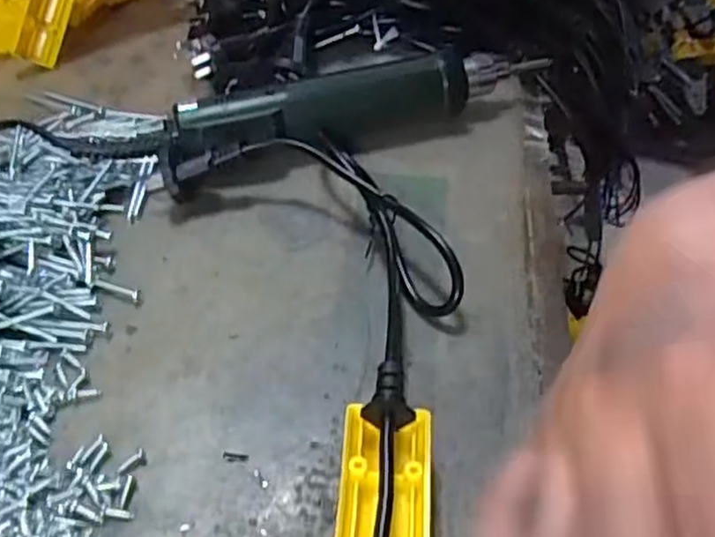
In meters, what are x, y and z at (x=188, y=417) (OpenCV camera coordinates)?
(-0.075, 0.066, 0.309)

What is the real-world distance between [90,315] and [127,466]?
92 mm

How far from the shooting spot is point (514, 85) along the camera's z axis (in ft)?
1.59

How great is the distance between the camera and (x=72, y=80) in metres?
0.53

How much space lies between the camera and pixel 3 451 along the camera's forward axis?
28.8 cm

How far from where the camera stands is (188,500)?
28.2 centimetres

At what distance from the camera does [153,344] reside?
33.8cm

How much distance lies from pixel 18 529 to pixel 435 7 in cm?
42.4

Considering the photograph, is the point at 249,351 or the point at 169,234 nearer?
the point at 249,351

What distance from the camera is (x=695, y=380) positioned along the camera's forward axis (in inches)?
6.88

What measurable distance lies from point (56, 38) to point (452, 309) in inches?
15.38

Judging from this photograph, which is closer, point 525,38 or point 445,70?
point 445,70

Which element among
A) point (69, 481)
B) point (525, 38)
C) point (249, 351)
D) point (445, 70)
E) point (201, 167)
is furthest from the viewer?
point (525, 38)

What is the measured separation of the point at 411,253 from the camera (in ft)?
1.24

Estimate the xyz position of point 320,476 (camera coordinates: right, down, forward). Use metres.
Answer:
(-0.016, 0.086, 0.289)

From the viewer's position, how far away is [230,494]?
0.28 meters

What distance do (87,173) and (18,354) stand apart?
0.14 m

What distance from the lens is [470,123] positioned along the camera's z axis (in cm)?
46.1

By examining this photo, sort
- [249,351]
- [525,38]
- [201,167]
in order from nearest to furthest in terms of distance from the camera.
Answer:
[249,351]
[201,167]
[525,38]

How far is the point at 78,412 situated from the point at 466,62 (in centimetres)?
30.9

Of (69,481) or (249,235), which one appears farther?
(249,235)

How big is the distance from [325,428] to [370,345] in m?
0.05

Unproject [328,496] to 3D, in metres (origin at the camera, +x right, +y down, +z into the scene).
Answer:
(-0.012, 0.092, 0.283)
